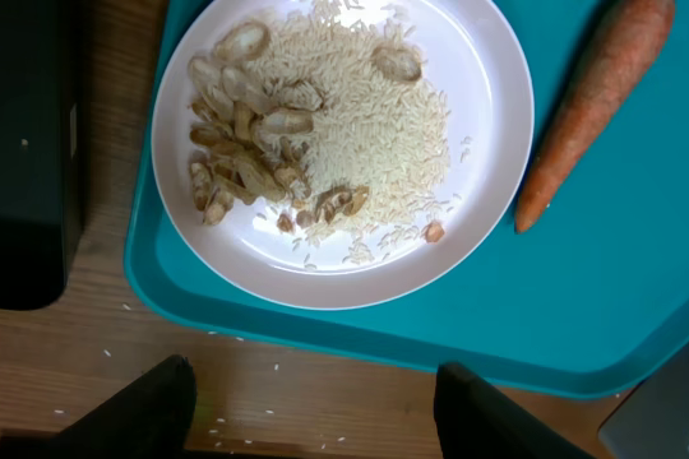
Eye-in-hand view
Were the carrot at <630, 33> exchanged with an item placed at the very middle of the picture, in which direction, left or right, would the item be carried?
right
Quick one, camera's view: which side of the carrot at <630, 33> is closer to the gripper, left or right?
left
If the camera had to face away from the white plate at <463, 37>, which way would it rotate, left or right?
left
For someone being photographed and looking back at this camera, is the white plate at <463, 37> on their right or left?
left
